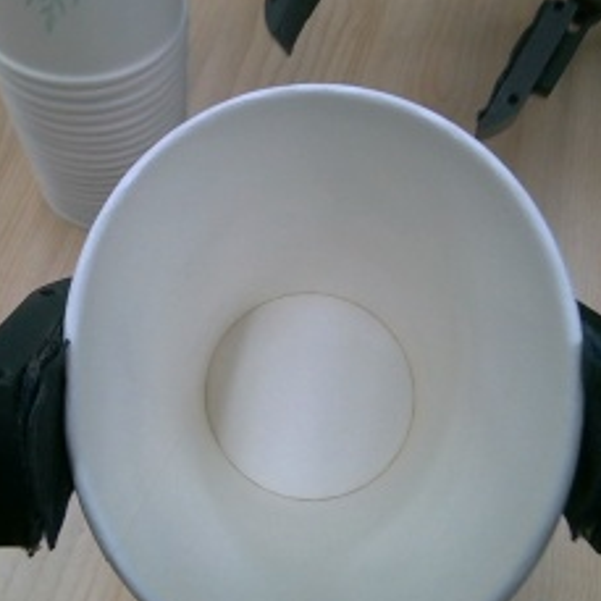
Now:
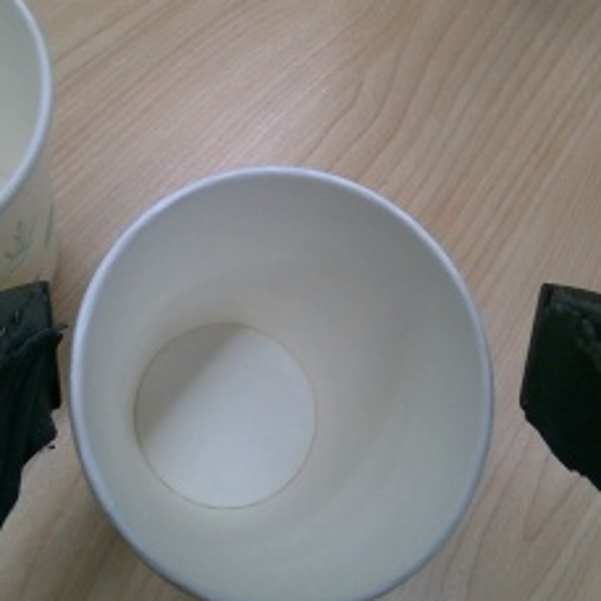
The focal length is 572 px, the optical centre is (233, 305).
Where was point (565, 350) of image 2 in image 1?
on the gripper
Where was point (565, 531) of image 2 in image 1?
out of view
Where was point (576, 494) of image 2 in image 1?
out of view
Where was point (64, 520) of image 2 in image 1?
out of view
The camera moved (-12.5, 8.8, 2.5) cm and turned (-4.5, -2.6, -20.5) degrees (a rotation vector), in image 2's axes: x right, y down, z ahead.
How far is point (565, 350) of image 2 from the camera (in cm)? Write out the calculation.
Same point in image 1: it moves with the camera, so can't triangulate
Depth ≈ 8.8 cm
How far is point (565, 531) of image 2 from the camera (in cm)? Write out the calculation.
Same point in image 1: out of view, so can't triangulate
Depth ≈ 17.4 cm
